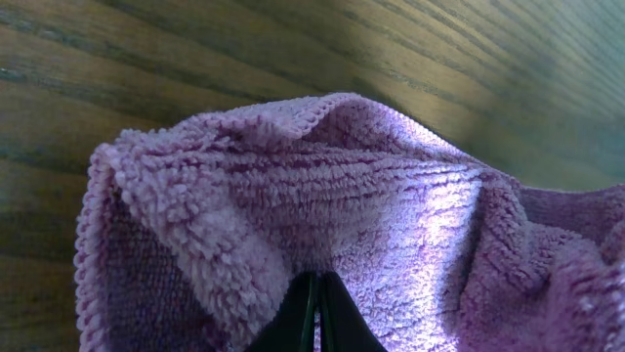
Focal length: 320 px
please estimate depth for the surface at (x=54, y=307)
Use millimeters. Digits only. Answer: 66
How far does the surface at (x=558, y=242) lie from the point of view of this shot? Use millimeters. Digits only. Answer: 112
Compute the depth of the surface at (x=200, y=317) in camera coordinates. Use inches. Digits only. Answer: 2.9
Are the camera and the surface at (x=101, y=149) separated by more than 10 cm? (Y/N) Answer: N
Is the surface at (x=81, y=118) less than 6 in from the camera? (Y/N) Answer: Y
